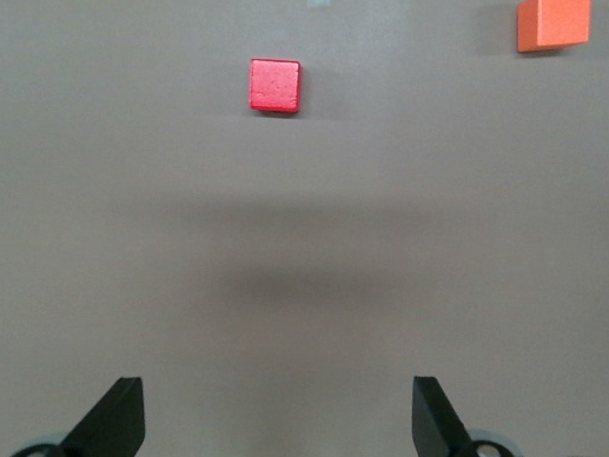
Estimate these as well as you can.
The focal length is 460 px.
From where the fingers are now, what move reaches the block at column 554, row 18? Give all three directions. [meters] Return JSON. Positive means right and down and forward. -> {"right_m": 0.248, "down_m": -0.227, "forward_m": 0.295}
